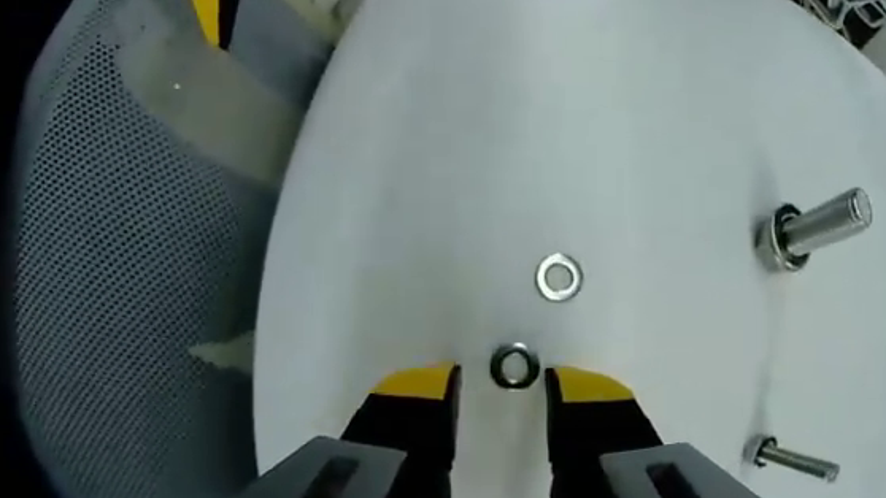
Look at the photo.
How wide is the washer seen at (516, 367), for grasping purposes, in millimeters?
Best guess: 19 millimeters.
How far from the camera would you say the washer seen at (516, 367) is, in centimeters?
Maybe 12.4 centimeters.
